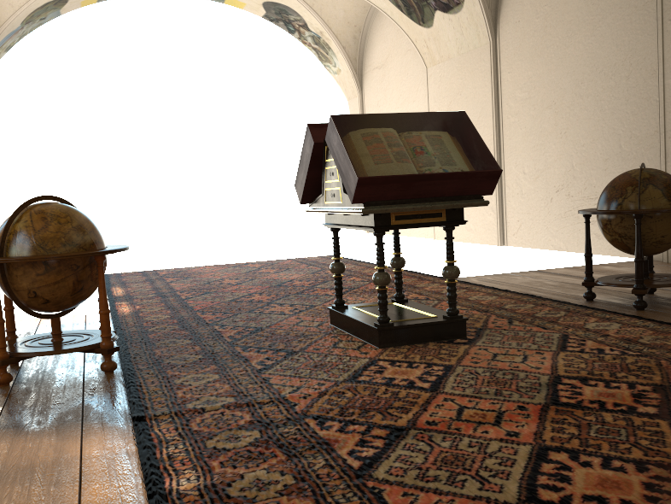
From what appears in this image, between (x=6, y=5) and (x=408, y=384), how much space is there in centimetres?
1771

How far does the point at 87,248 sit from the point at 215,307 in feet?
10.8

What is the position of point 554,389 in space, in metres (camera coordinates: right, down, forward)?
(1.36, 0.86, 4.75)

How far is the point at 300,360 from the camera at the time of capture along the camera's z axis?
5.94 metres

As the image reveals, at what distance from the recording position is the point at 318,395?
192 inches

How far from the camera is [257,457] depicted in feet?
12.5

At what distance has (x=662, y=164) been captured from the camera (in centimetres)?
1131

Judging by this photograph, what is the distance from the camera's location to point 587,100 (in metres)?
13.0

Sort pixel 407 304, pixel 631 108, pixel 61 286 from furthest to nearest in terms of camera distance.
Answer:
pixel 631 108, pixel 407 304, pixel 61 286

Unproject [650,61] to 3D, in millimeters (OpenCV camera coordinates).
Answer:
(4706, -2857, 11500)

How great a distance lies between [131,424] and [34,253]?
1.88 meters

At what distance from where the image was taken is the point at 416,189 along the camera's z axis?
19.9 feet

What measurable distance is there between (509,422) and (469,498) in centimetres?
107

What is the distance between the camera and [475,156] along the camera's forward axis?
625 cm

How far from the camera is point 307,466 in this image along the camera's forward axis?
3639 millimetres

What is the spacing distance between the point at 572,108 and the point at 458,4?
13.2 feet

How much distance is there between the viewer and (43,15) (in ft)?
68.0

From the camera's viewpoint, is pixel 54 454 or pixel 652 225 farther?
pixel 652 225

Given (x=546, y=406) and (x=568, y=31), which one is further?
(x=568, y=31)

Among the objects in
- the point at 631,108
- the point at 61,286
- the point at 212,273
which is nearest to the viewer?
the point at 61,286

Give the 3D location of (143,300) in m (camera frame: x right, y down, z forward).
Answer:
(-2.58, 0.65, 10.12)

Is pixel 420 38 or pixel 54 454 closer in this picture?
pixel 54 454

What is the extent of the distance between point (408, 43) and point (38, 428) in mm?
16767
